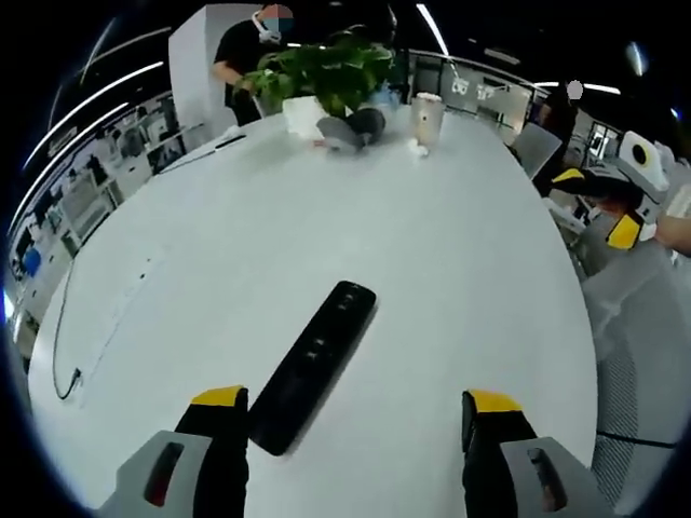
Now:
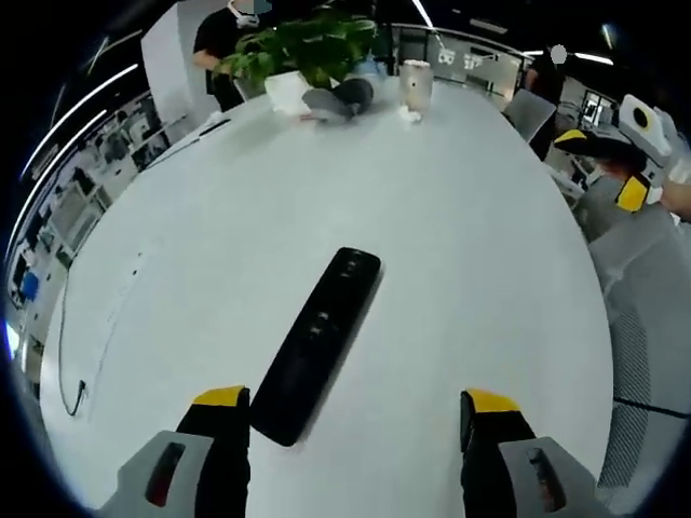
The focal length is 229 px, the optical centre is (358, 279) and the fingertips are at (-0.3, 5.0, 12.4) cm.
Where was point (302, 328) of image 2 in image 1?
[299, 353]
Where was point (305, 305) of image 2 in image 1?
[303, 332]
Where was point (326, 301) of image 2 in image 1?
[322, 329]
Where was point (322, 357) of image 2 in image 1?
[316, 379]
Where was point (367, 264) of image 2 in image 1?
[363, 298]
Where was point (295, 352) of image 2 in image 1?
[291, 374]
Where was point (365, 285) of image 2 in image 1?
[360, 316]
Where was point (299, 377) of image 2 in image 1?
[294, 394]
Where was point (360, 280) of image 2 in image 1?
[355, 311]
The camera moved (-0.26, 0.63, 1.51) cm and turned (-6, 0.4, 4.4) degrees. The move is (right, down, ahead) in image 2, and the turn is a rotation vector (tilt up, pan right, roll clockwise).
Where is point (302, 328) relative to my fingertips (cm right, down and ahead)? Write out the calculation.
Match in image 1: (299, 353)
Lens distortion: small
With the camera's turn undone = (299, 353) rotated by (6, -0.4, -4.4) degrees = (304, 332)
Shift in y = 332 − 328 = 4 px, too small to triangulate
Estimated depth ≈ 14.7 cm
Right of the camera ≈ -3.7 cm
Down from the camera ≈ 3.3 cm
Offset = (right, down, depth) − fingertips = (-3.7, 3.3, 14.7) − (-0.3, 5.0, 12.4) = (-3.4, -1.7, 2.3) cm
Between the fingers? no
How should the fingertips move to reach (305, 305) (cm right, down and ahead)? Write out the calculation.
Match in image 1: (303, 332)
Lens distortion: small
With the camera's turn undone = (303, 332) rotated by (6, -0.4, -4.4) degrees = (306, 311)
Shift in y = 311 − 305 = 6 px, too small to triangulate
Estimated depth ≈ 15.9 cm
Right of the camera ≈ -3.8 cm
Down from the camera ≈ 1.9 cm
Offset = (right, down, depth) − fingertips = (-3.8, 1.9, 15.9) − (-0.3, 5.0, 12.4) = (-3.5, -3.1, 3.5) cm
Between the fingers? no
